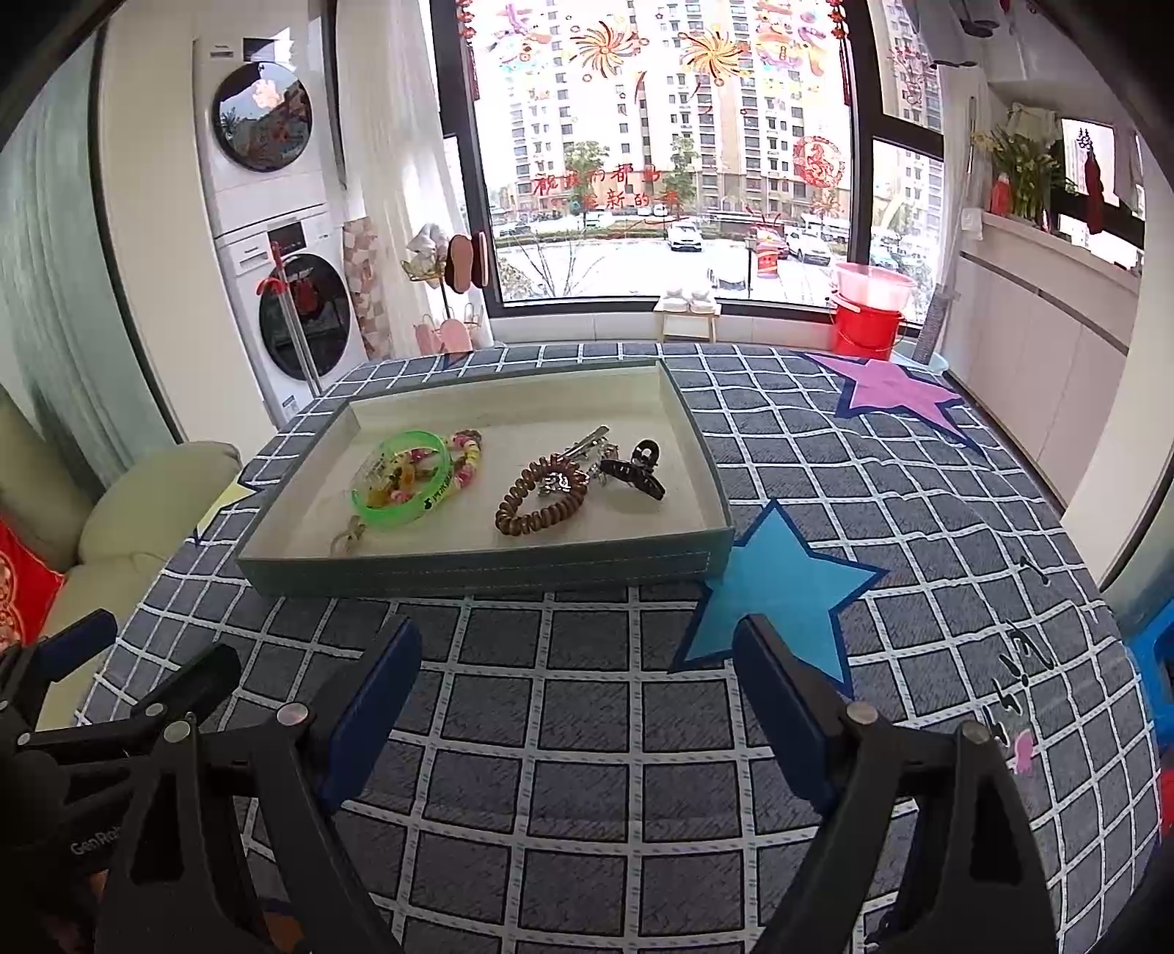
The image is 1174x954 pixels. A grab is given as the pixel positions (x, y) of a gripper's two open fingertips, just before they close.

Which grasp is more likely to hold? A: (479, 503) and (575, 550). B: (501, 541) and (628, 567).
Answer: A

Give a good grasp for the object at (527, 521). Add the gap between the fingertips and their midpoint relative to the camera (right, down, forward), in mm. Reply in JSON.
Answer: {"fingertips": [[504, 482], [602, 527]], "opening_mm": 79, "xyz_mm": [-15, 1, 275]}

